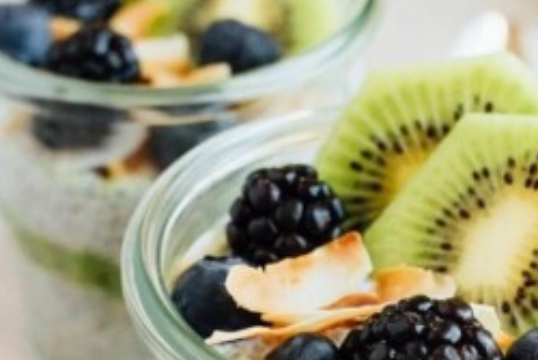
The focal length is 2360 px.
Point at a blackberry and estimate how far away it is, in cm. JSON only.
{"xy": [422, 354], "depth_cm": 37.0}
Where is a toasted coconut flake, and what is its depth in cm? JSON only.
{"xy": [298, 326], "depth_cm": 39.1}
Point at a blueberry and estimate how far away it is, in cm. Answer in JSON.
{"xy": [209, 298], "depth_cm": 39.8}
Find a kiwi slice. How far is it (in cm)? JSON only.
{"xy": [526, 220], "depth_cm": 40.6}
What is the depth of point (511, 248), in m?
0.407
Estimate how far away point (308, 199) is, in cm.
40.4
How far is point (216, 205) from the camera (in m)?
0.432
